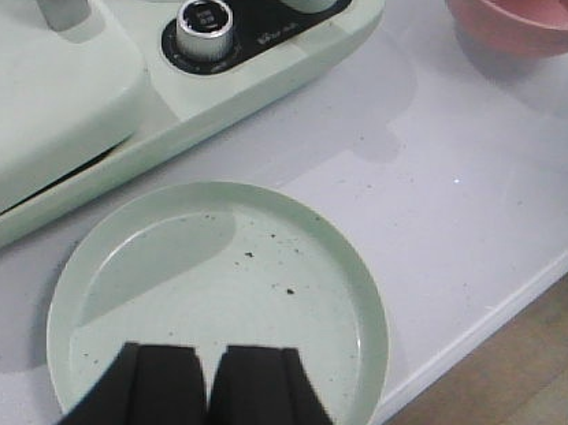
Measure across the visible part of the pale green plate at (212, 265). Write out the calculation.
True size ≈ 18.3 cm
Opposite edges: (57, 287), (385, 323)
Size in pixels = sqrt((385 - 57)^2 + (323 - 287)^2) = 330 px
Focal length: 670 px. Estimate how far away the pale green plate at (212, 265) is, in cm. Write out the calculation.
Depth = focal length * true size / size in pixels = 670 * 18.3 / 330 = 37.2 cm
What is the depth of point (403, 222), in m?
0.422
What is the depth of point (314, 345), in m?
0.378
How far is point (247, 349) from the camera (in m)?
0.113
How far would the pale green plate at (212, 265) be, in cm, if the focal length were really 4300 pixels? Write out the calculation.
Depth = focal length * true size / size in pixels = 4300 * 18.3 / 330 = 238.5 cm
